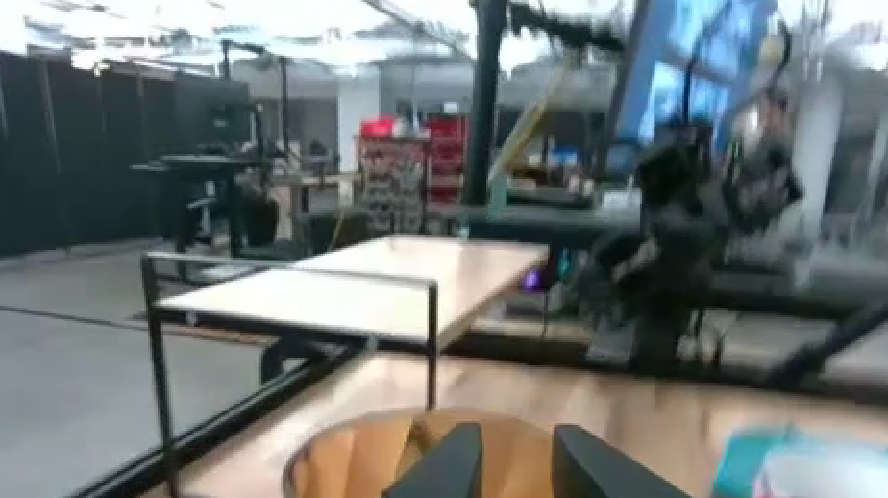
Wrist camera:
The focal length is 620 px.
**Question:** what's the side-to-side gap from the fingers to the tall amber translucent tumbler
a. 0.051m left
b. 0.051m right
**Answer:** a. 0.051m left

**Question:** To have my jaws aim straight at the tall amber translucent tumbler, which way in my camera view: up or down?
a. down
b. up
**Answer:** a. down

